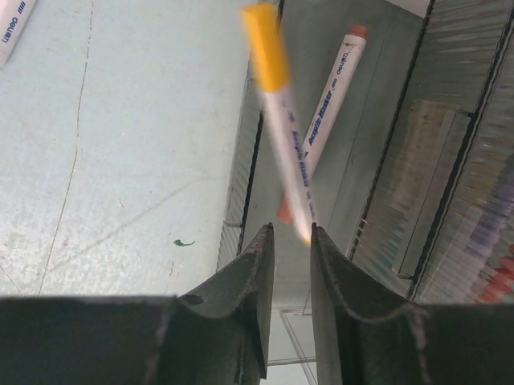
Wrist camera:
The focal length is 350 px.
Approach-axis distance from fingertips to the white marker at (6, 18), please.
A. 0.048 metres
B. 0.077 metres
B

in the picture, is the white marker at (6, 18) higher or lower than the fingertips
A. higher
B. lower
A

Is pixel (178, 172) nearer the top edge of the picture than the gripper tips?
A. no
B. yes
B

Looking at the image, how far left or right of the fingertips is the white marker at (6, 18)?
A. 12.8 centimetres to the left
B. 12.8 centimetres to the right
A

